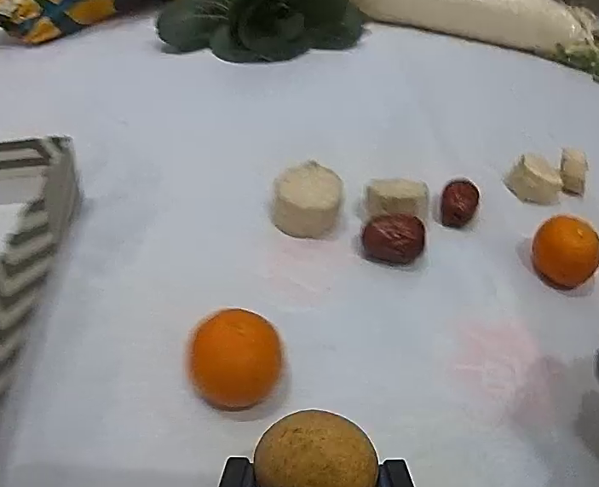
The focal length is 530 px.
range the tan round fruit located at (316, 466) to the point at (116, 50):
401 millimeters
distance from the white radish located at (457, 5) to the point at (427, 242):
331 millimeters
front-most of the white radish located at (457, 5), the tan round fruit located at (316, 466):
The tan round fruit
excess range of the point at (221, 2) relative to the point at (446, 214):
158 millimeters
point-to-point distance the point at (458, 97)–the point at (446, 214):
162 millimeters
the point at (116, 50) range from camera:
404 millimeters
